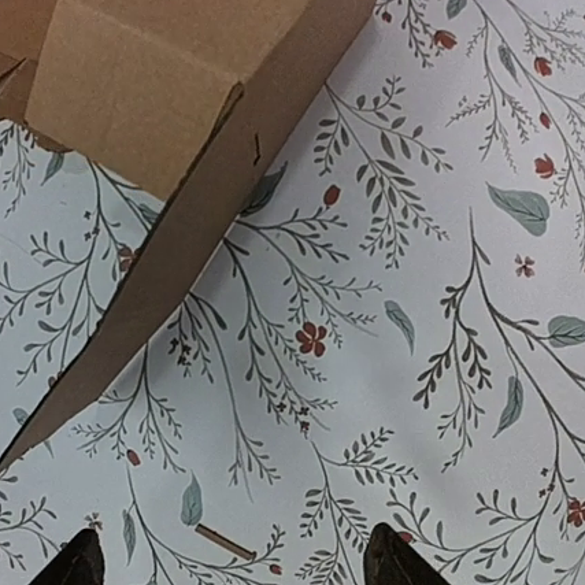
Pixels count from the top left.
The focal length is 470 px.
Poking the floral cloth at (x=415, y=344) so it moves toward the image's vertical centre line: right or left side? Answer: Right
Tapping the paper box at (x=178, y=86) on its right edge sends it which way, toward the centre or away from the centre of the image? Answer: Away from the centre
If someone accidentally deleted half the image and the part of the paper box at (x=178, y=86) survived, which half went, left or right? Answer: Right
